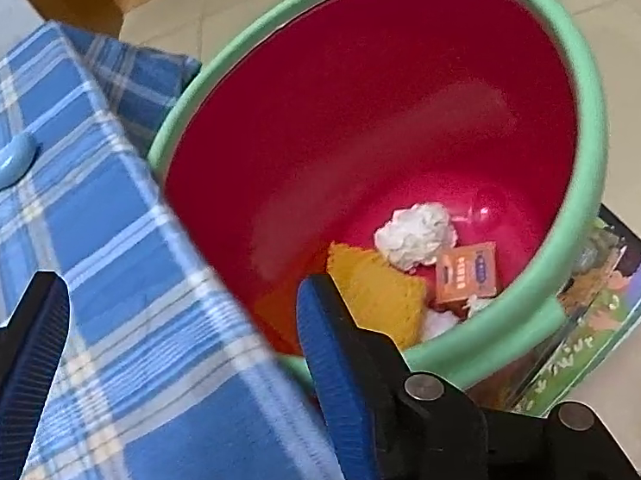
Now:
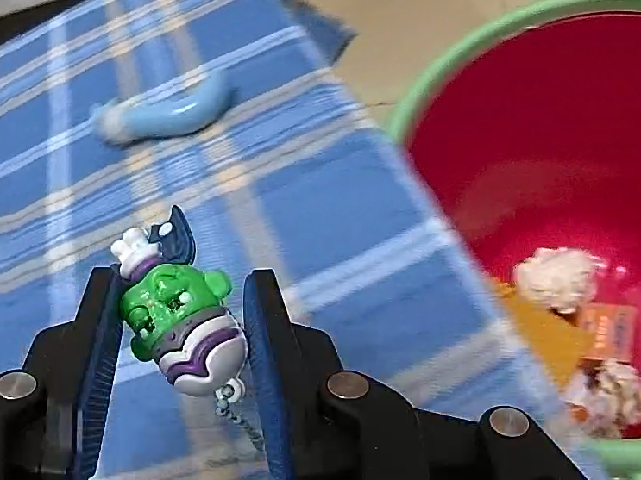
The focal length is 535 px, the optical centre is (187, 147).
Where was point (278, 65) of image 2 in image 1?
[71, 117]
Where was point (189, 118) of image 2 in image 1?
[7, 173]
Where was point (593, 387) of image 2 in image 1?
[459, 324]
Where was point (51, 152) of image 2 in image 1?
out of view
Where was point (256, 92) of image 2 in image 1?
[54, 142]
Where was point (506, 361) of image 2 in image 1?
[194, 306]
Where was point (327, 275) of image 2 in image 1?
[82, 264]
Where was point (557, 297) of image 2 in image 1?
[415, 252]
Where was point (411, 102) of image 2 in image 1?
[173, 120]
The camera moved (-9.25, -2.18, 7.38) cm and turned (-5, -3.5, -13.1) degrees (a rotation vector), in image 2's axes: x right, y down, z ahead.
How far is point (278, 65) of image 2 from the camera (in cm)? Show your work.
Same point in image 1: (71, 117)
Lens distortion: small
Without the rotation = (71, 117) rotated by (5, 3.5, 13.1) degrees = (119, 49)
Disparity in x = 119 - 278 = -159 px
Pixels from centre = 119 - 187 = -68 px
Depth = (focal length * move right - pixels from centre * move ahead) / disparity = (535 * (-9.25) - (-68) * 7.38) / (-159) = (-4948.75 - (-501.84)) / (-159) = -4446.91 / (-159) = 28.0 cm
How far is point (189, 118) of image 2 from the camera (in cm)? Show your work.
Same point in image 1: (7, 173)
Lens distortion: too large to triangulate
Depth ≈ 25.5 cm
